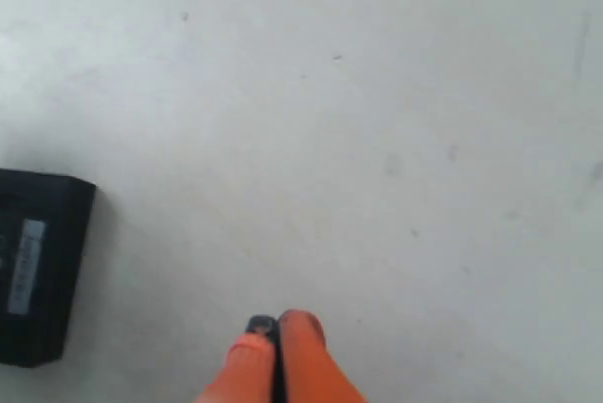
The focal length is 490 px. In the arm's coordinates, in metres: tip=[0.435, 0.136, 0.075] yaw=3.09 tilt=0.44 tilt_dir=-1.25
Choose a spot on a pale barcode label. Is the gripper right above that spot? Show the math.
Pale barcode label: at (34, 229)
Spot straight below the gripper: (315, 306)
Error right in the image ≈ -0.112 m
Error up in the image ≈ 0.031 m
Image right, in the arm's axes = (cos(yaw), sin(yaw)) = (cos(3.09), sin(3.09)) = (-0.999, 0.052)
Image up, in the arm's axes = (-sin(yaw), cos(yaw)) = (-0.052, -0.999)
Move = error right · image right + error up · image up = -0.112 · (-0.999, 0.052) + 0.031 · (-0.052, -0.999) = (0.110, -0.037) m
Target = tip + move = (0.435, 0.136) + (0.110, -0.037) = (0.545, 0.099) m
Length of the move = √(0.110² + (-0.037)²) = 0.116 m
Lined up (within 0.02 m)? 0.116 ≥ 0.02, so no
